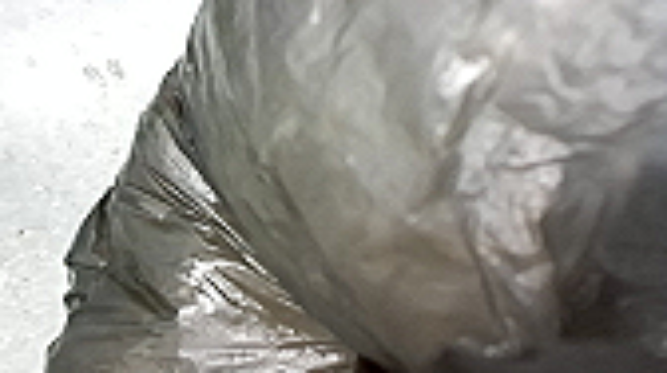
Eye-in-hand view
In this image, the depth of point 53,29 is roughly 58.7 cm.
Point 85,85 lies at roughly 59.9 cm from the camera.
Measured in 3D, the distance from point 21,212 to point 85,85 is 22.9 cm.
